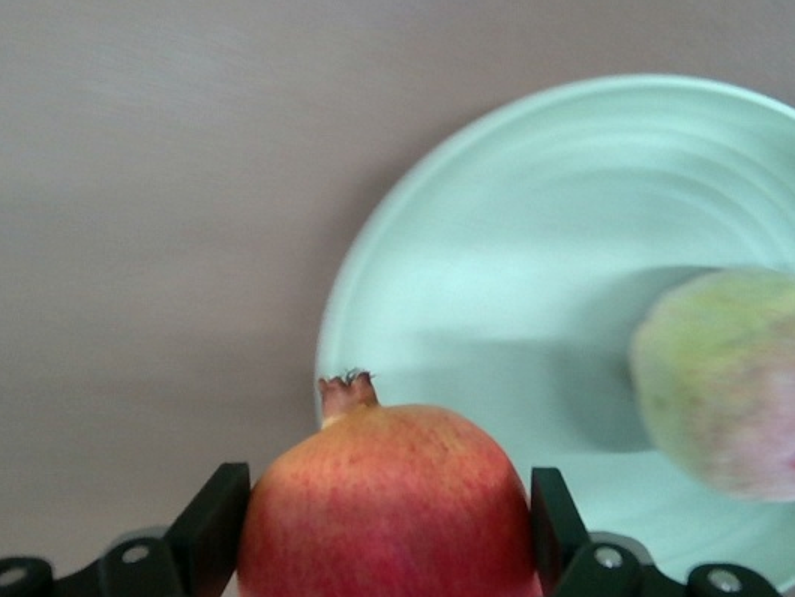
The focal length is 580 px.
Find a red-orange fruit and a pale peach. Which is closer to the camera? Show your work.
Red-orange fruit: pixel (386, 519), depth: about 12.6 cm
Pale peach: pixel (753, 381), depth: about 18.3 cm
Compare the depths: 12.6 < 18.3
Closer: red-orange fruit
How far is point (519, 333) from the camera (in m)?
0.234
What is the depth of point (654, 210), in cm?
22.2
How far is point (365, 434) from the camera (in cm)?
14.5
